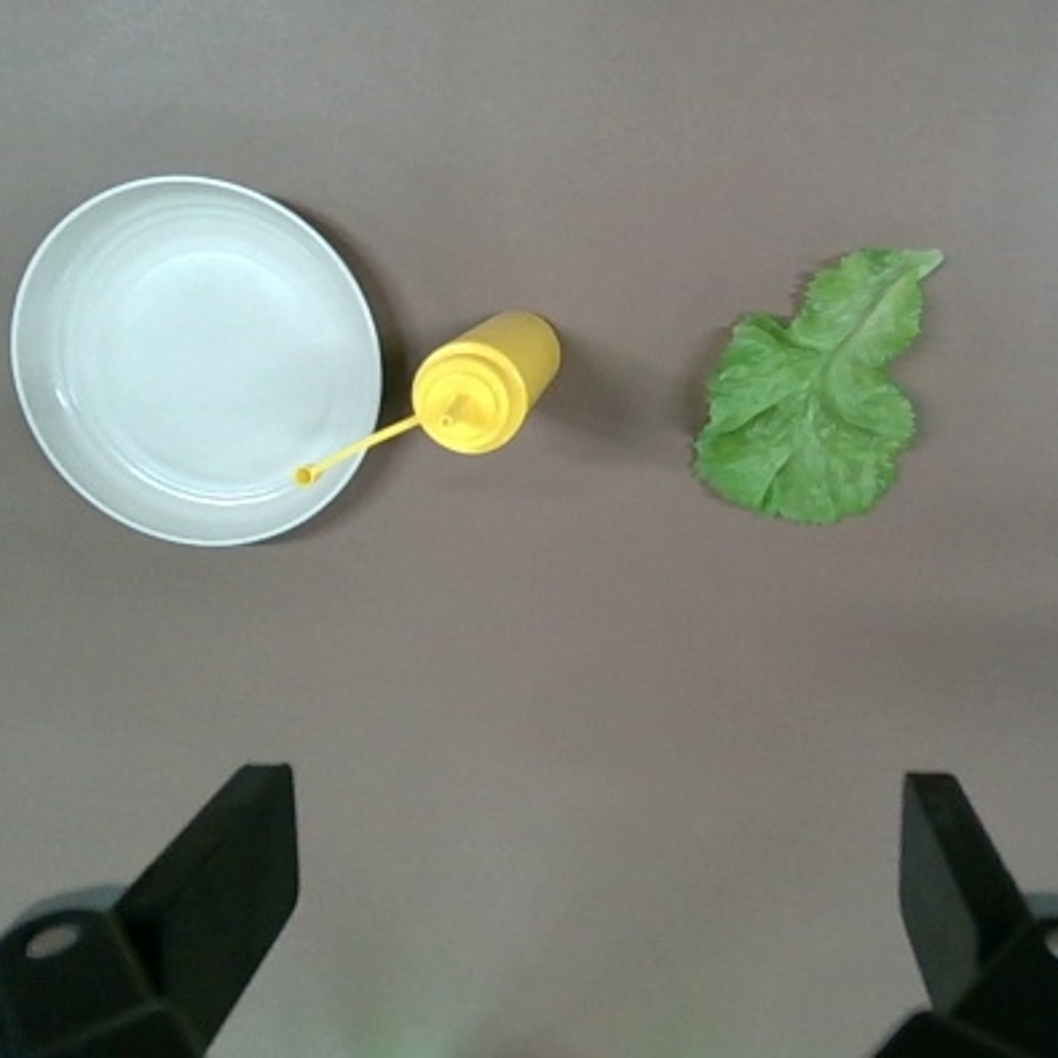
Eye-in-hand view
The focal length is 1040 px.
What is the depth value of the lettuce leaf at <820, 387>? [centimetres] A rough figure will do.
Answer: 56
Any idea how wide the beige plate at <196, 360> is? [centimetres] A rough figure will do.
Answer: 20
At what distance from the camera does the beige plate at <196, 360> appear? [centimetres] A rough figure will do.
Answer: 57
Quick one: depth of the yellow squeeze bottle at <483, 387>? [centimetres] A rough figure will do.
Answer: 42
